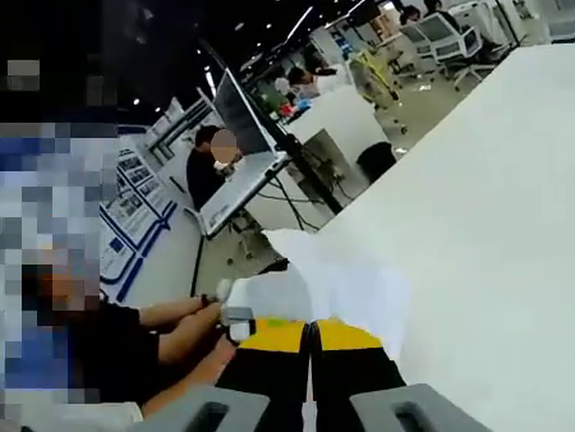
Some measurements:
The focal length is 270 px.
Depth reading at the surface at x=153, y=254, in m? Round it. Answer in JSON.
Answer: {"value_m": 2.6}
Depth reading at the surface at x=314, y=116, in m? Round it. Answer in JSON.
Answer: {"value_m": 1.9}
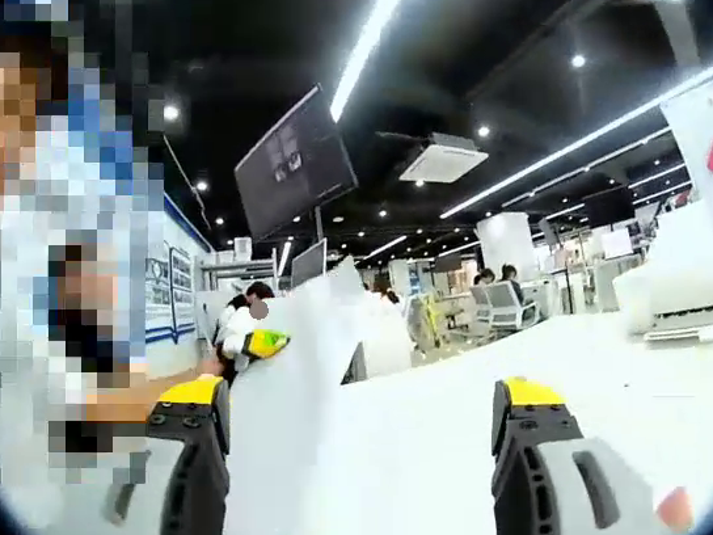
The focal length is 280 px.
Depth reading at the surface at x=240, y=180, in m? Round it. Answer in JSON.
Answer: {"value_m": 1.1}
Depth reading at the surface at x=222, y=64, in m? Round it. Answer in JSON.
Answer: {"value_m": 1.6}
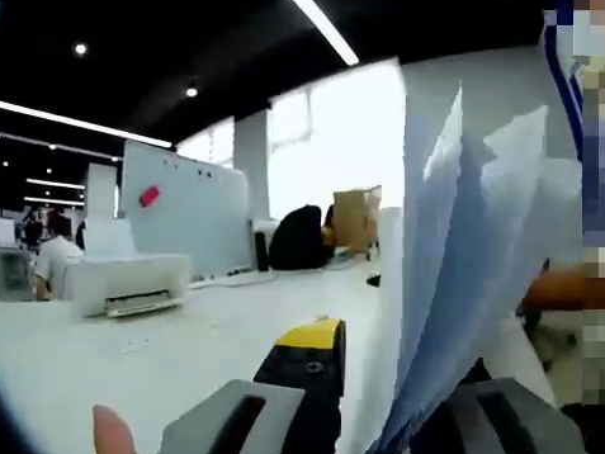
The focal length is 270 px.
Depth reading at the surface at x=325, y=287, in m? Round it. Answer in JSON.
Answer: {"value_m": 0.9}
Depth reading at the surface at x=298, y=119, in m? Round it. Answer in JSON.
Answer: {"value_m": 3.0}
